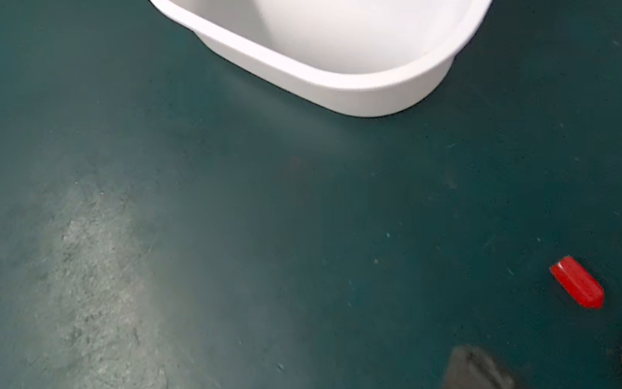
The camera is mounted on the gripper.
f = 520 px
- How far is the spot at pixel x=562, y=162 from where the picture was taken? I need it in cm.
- 26.4 cm.
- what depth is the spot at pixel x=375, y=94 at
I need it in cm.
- 22.6 cm.
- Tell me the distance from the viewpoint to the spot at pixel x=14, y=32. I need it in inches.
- 12.4 in.
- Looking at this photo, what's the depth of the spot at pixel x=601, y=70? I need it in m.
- 0.273 m.
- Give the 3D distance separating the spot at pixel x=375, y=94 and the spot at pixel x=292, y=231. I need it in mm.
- 77 mm.
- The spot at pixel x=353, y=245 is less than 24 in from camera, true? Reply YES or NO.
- YES.
